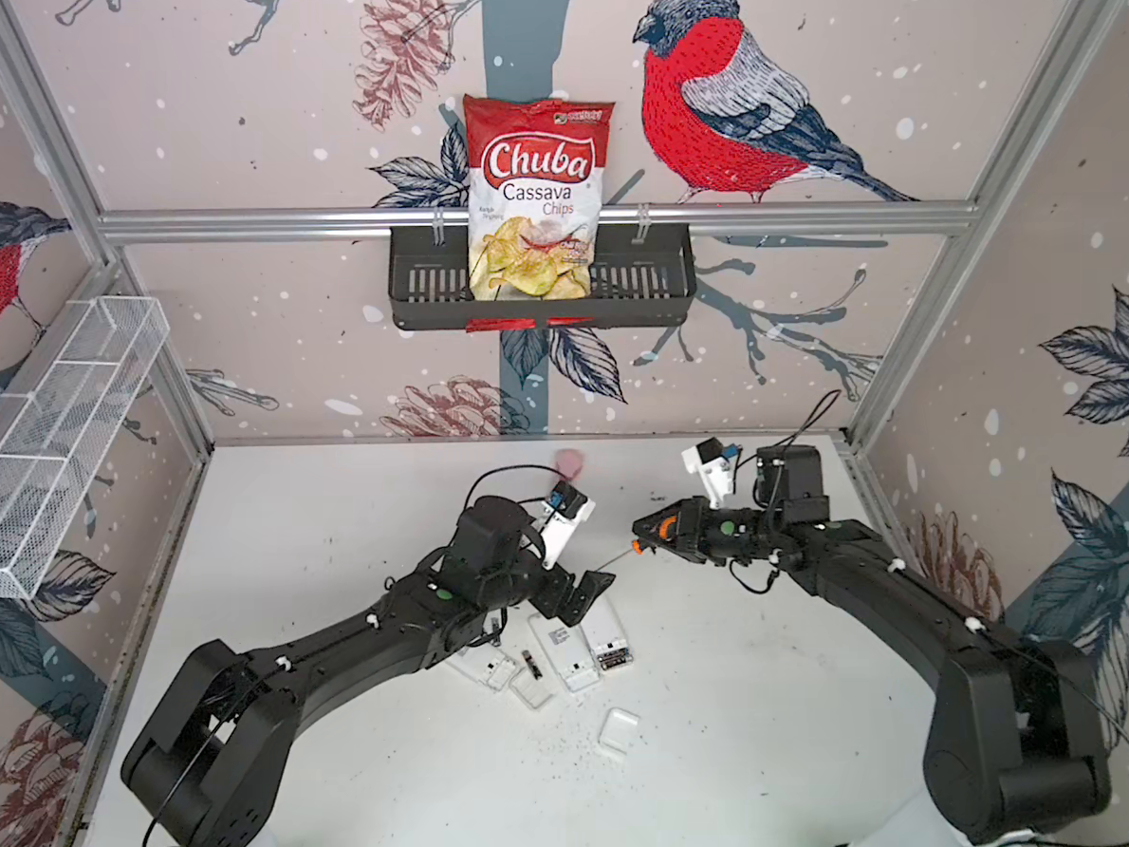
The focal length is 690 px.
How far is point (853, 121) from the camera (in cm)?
88.1
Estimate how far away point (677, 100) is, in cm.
86.8
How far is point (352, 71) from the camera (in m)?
0.841
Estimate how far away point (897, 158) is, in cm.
90.4
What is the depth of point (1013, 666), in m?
0.494
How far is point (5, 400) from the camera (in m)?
0.779
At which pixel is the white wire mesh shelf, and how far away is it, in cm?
(1, 529), 72.0 cm
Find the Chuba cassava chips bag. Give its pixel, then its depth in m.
(535, 171), 0.841 m
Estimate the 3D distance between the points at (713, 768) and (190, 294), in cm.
100.5
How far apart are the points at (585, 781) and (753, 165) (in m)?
0.833
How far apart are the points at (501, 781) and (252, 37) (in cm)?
94.4
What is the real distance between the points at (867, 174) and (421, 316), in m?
0.632
